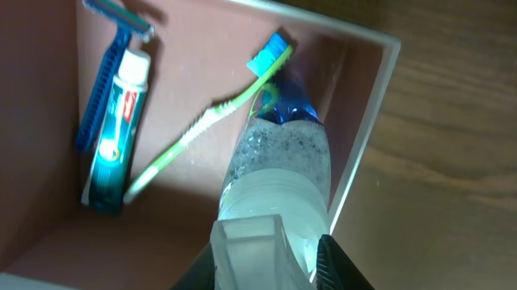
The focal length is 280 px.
To line the gripper up with the green toothbrush, it should move 0 centimetres to the left and 5 centimetres up.
In the gripper's forward direction, the gap from the tips to the green toothbrush measures 13 centimetres.
